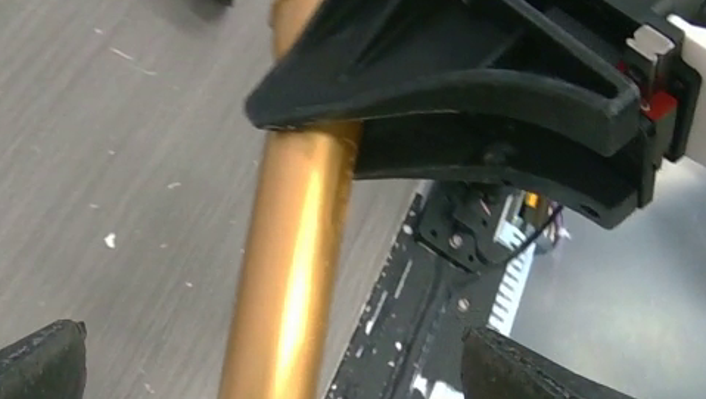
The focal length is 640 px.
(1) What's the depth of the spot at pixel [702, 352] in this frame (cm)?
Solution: approx. 66.9 cm
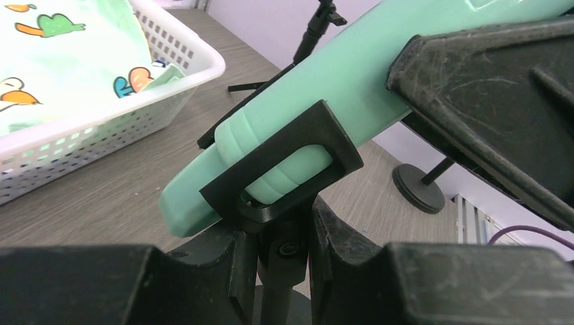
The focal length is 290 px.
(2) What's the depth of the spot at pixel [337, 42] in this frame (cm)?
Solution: approx. 8.0 cm
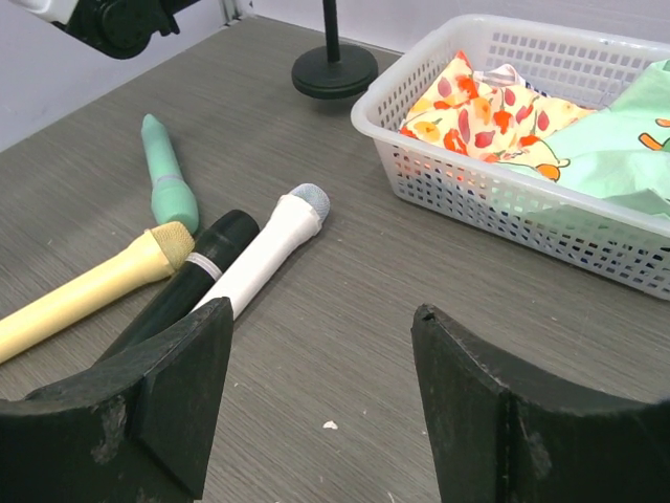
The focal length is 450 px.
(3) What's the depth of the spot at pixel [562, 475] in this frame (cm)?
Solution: approx. 5.6 cm
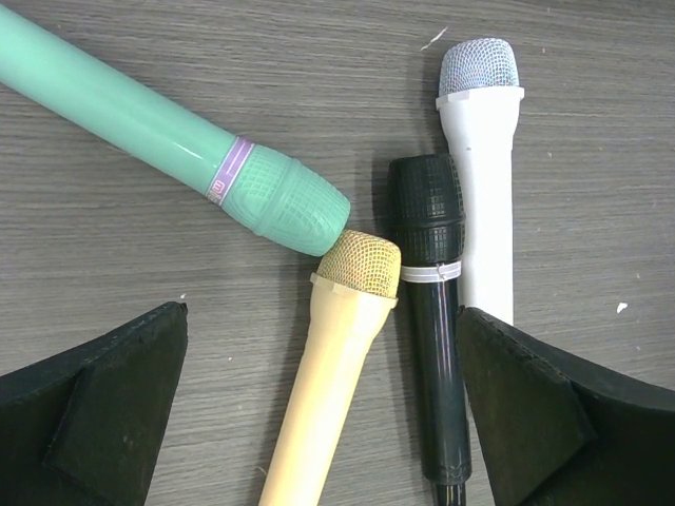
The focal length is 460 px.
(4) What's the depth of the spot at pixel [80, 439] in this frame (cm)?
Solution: approx. 8.3 cm
